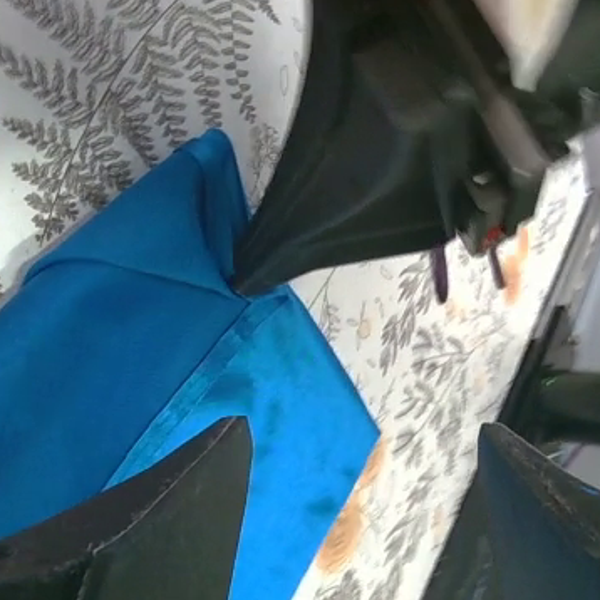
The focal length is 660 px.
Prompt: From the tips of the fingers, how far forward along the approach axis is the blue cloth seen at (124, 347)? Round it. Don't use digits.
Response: five centimetres

